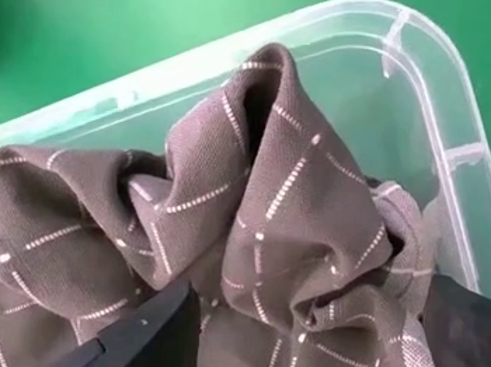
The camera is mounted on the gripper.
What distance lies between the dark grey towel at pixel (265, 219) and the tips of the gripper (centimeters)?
Roughly 3.0 cm.
